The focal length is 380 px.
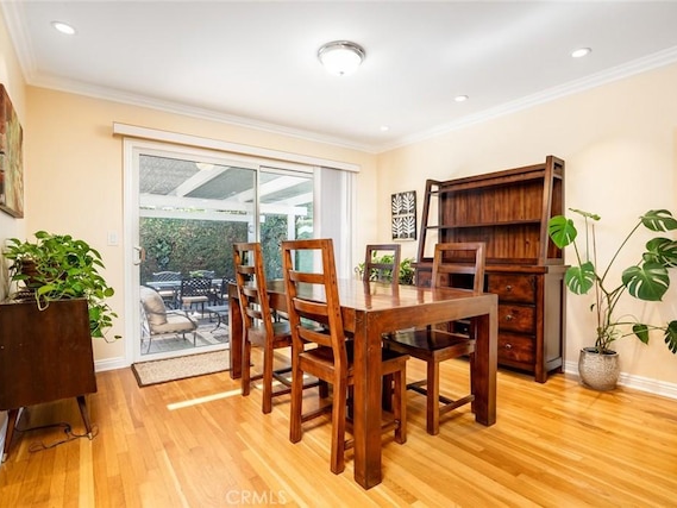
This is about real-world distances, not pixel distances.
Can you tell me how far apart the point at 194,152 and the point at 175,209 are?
0.59 m

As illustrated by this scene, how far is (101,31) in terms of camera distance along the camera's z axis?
2.43 m

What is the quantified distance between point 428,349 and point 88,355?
1.81 metres

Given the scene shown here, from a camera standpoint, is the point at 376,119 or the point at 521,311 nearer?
the point at 521,311

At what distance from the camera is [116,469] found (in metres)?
1.78

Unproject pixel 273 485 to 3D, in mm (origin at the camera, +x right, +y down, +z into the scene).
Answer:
(-277, 991, 1625)

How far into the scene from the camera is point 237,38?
97.3 inches

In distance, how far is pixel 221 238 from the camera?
3902 mm

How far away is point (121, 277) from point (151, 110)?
1.53 metres

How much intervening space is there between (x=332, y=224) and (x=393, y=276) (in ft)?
6.77

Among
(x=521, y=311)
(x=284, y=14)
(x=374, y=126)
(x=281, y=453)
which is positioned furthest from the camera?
(x=374, y=126)

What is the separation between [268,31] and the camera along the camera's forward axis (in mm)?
2390

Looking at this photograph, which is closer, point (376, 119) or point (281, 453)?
point (281, 453)

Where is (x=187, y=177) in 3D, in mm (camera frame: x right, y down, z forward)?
(-1461, -741, 3734)

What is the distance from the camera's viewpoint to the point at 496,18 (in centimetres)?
218

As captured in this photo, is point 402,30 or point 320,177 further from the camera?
point 320,177

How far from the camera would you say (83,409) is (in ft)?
6.98

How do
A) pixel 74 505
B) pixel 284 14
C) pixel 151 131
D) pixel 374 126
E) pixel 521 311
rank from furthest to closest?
pixel 374 126, pixel 151 131, pixel 521 311, pixel 284 14, pixel 74 505

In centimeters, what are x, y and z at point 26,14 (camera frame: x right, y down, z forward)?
(-181, -139, 228)

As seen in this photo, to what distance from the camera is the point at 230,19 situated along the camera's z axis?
2.28 meters

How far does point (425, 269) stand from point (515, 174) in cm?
119

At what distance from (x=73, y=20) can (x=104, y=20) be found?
0.62 feet

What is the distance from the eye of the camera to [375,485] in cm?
160
